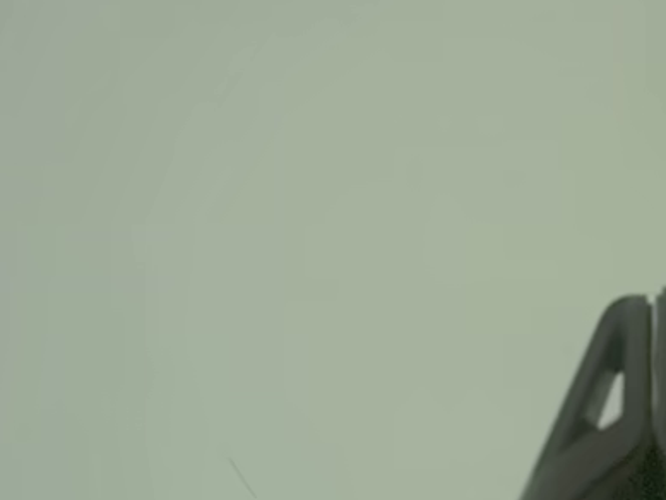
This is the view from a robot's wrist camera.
Q1. Say which is more distant from the camera: the surface at (452,487) or the surface at (177,178).
A: the surface at (177,178)
B: the surface at (452,487)
A1. B: the surface at (452,487)

Q2. Is the surface at (339,100) less than 40 cm from the camera?
A: Yes
B: No
A2. B: No

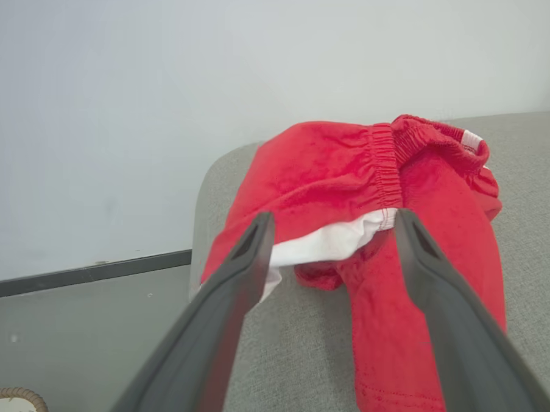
Q3. Say which is more distant from the camera: the surface at (11,127) or the surface at (292,294).
A: the surface at (11,127)
B: the surface at (292,294)
A3. A: the surface at (11,127)

Q4. Is the surface at (245,63) less than 20 cm from the camera?
A: Yes
B: No
A4. B: No

